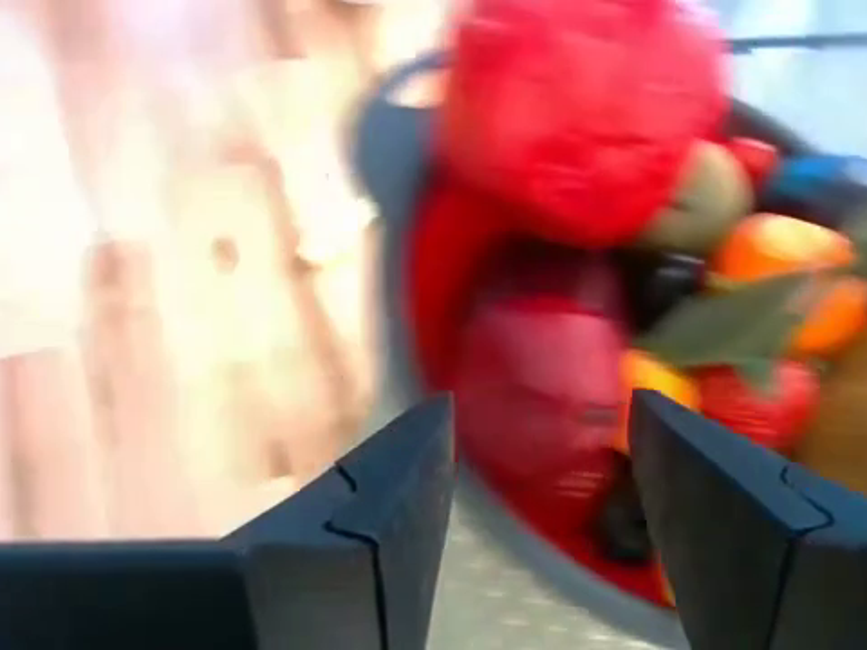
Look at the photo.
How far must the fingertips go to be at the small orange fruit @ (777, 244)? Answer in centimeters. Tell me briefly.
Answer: 10 centimetres in a straight line.
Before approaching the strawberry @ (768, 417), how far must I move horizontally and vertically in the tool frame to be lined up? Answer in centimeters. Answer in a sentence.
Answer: Move 6 centimetres right and 2 centimetres down.
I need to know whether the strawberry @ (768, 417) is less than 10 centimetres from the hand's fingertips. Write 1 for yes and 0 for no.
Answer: 1
